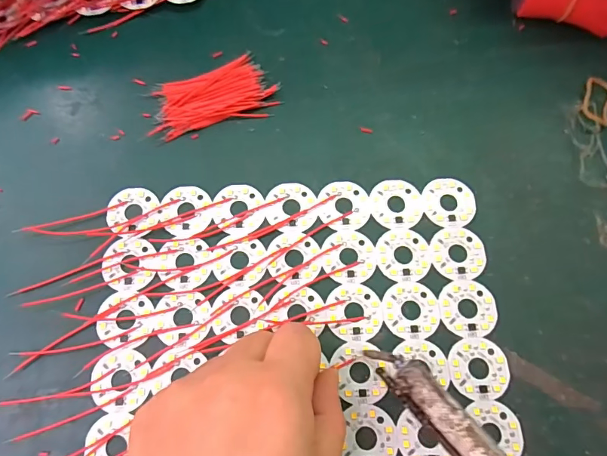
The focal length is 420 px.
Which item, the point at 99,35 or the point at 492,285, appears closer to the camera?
the point at 492,285

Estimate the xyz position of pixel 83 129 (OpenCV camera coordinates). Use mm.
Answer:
(-138, -62, 253)

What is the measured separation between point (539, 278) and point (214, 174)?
0.194m

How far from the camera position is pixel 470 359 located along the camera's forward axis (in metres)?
0.229

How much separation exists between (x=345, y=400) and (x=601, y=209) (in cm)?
18.7

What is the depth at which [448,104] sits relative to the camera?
0.919 feet

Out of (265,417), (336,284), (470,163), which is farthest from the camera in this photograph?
(470,163)

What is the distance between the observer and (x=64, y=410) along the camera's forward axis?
0.202 metres

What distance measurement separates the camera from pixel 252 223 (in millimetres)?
243

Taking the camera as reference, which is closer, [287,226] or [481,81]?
[287,226]

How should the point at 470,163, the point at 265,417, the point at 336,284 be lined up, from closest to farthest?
the point at 265,417
the point at 336,284
the point at 470,163

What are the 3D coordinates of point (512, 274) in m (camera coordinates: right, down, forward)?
(0.115, 0.026, 0.246)

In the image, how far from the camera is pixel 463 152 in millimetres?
270

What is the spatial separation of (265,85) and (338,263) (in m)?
0.123

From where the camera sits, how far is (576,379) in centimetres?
23.1

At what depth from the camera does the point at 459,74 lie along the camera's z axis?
287mm

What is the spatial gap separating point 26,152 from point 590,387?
1.118 ft

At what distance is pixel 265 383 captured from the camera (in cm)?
16.1

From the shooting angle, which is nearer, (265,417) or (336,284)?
(265,417)

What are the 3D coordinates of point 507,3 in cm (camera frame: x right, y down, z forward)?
(14.2, -15.7, 31.0)

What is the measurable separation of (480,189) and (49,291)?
0.835ft

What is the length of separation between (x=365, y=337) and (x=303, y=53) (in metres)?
0.186

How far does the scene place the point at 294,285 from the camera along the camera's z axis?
233 millimetres
